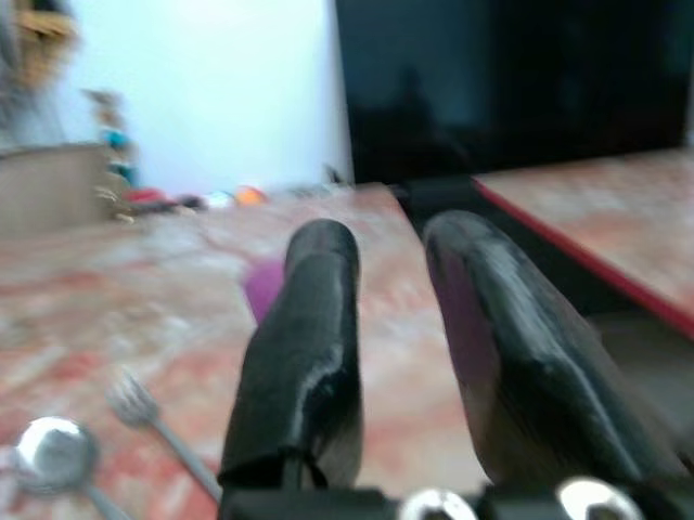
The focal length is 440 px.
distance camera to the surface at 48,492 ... 232 mm
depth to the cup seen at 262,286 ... 264 mm
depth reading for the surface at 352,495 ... 56 mm
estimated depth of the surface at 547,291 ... 69 mm
